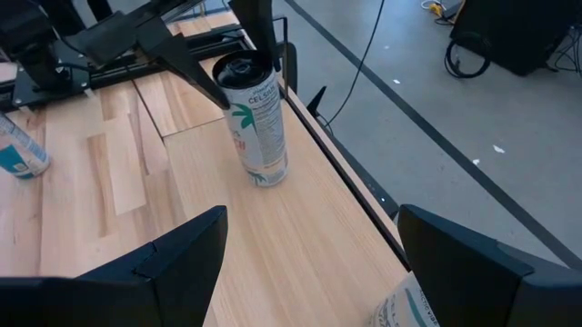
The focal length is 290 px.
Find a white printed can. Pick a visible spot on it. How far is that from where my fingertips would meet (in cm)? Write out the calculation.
Where the fingertips would meet: at (316, 215), depth ≈ 10.9 cm
White printed can: at (243, 72), depth ≈ 25.7 cm
Ahead = object depth - fingertip depth = 25.7 - 10.9 = 14.8 cm
Right of the fingertips ≈ -5.0 cm
Down from the fingertips ≈ -10.0 cm
Total distance = √(ahead² + right² + down²) = √(14.8² + (-5.0)² + (-10.0)²) = 18.5 cm
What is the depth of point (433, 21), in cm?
241.5
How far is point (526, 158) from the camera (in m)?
1.530
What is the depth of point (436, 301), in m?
0.085
